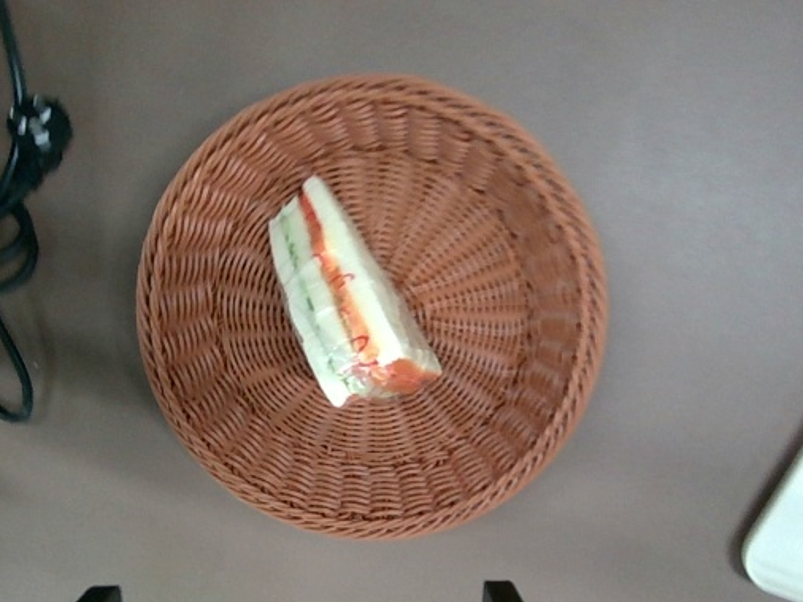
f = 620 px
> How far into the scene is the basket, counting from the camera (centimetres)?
about 39.7 centimetres
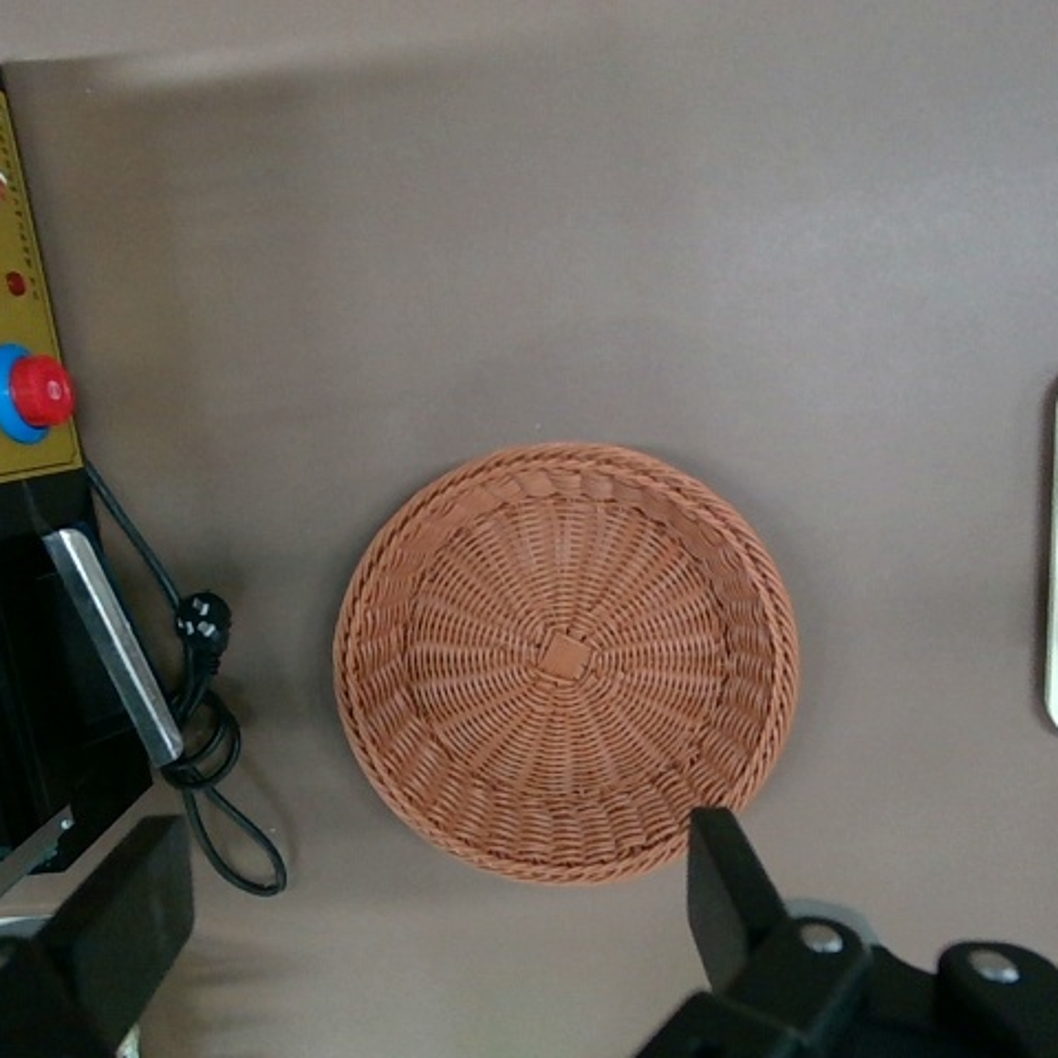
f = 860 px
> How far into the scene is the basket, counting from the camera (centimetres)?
about 57.5 centimetres
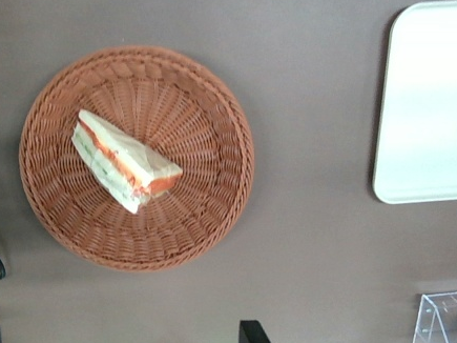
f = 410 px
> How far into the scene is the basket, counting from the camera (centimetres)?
about 51.7 centimetres
